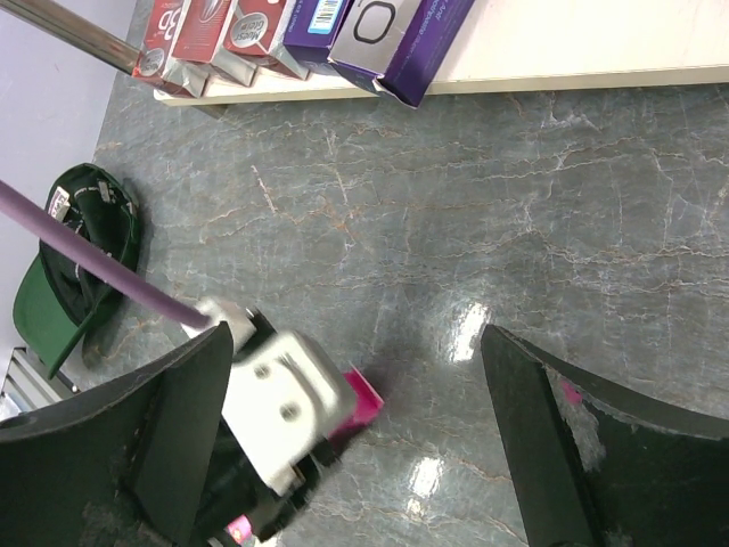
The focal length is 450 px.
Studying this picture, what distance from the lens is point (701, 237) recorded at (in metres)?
0.241

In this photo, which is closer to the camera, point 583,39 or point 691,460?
point 691,460

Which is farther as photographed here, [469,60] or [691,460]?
[469,60]

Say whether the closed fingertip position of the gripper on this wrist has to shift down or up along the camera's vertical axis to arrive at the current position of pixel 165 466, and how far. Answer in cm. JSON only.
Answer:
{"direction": "down", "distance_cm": 2.2}

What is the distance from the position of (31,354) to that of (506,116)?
751 millimetres

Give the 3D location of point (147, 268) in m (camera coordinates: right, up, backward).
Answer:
(-0.256, 0.007, -0.528)

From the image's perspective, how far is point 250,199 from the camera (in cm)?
44.5

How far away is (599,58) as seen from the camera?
0.721 feet

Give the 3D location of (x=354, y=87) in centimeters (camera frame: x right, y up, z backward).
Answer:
(-0.5, 12.8, -30.3)

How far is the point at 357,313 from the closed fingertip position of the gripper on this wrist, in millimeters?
209

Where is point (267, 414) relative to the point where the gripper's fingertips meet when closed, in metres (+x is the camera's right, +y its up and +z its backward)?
(-0.038, -0.037, -0.035)

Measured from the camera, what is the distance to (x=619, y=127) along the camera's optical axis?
27.0cm

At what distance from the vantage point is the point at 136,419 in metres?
0.087

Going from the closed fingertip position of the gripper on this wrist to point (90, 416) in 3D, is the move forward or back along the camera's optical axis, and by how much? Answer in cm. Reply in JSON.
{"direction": "back", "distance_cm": 7.3}

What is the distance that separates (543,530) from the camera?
0.333 ft

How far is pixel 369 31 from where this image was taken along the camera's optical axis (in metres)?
0.249

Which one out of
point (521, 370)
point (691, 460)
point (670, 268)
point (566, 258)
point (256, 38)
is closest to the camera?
point (691, 460)

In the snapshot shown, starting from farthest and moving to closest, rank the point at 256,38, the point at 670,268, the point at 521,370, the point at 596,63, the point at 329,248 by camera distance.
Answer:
the point at 329,248, the point at 256,38, the point at 670,268, the point at 596,63, the point at 521,370

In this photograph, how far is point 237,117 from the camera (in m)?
0.472

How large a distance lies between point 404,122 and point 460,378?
0.664ft

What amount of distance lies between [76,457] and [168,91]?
1.333ft

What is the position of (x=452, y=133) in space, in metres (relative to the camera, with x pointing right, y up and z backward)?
(0.067, 0.105, -0.331)

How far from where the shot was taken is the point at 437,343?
316 millimetres

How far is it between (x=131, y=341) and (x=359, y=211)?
34.1 cm

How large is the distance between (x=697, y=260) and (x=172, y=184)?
0.505 metres

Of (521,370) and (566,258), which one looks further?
(566,258)

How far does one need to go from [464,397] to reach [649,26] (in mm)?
231
